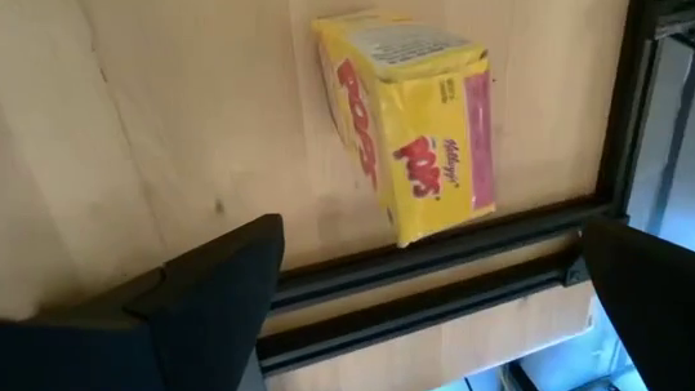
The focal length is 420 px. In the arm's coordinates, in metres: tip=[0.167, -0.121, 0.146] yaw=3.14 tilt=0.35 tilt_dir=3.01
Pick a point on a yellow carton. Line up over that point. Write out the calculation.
Yellow carton: at (406, 127)
Where the gripper would land: (375, 157)
Gap right in the picture ≈ 0.007 m
Gap up in the picture ≈ 0.016 m
Picture right, in the arm's axes = (cos(yaw), sin(yaw)) = (cos(3.14), sin(3.14)) = (-1.000, 0.002)
Picture up, in the arm's axes = (-sin(yaw), cos(yaw)) = (-0.002, -1.000)
Move = gap right × picture right + gap up × picture up = 0.007 × (-1.000, 0.002) + 0.016 × (-0.002, -1.000) = (-0.007, -0.016) m
Goal = tip + move = (0.167, -0.121) + (-0.007, -0.016) = (0.160, -0.137) m
Distance to move = √((-0.007)² + (-0.016)²) = 0.017 m
Lined up already (within 0.02 m)? 0.017 < 0.02, so yes
